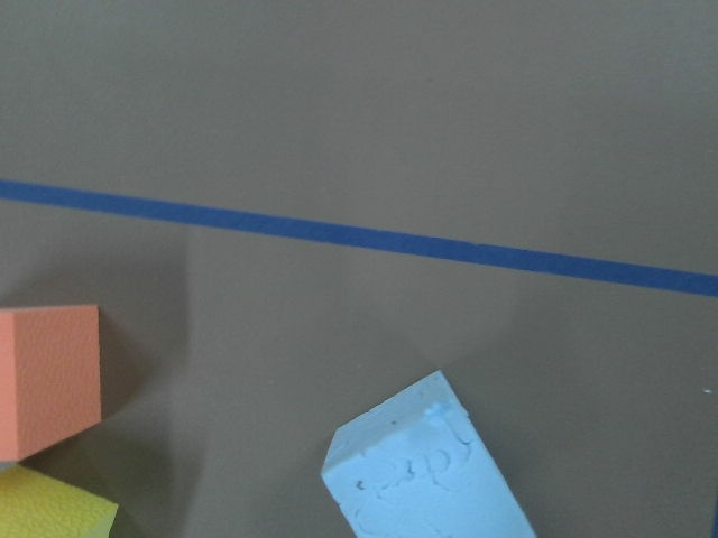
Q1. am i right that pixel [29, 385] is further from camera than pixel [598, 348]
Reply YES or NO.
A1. NO.

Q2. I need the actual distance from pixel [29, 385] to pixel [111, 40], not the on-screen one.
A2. 17.1 centimetres.

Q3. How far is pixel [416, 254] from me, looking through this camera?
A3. 25.2 centimetres.

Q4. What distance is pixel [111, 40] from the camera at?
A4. 26.2 centimetres.

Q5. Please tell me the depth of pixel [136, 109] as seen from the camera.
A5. 26.1 centimetres.

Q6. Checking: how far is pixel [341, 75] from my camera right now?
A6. 25.5 centimetres.

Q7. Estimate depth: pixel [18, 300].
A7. 26.3 centimetres.

